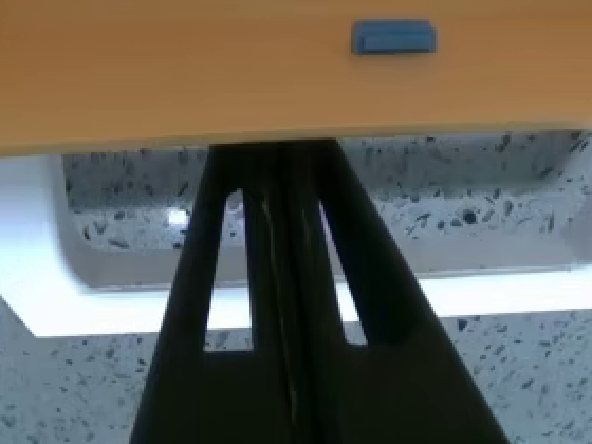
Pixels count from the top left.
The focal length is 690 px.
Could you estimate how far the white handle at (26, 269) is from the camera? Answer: about 14.4 centimetres
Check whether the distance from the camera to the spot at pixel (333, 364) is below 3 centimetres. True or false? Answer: false
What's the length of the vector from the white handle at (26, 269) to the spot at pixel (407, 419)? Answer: about 10.1 centimetres
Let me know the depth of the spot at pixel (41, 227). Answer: about 14.0 centimetres
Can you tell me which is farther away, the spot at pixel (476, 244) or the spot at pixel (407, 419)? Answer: the spot at pixel (476, 244)
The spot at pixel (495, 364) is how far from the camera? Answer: about 21.8 centimetres
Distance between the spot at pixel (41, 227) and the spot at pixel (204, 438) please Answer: about 8.6 centimetres
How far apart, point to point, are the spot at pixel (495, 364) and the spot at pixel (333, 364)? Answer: about 15.5 centimetres
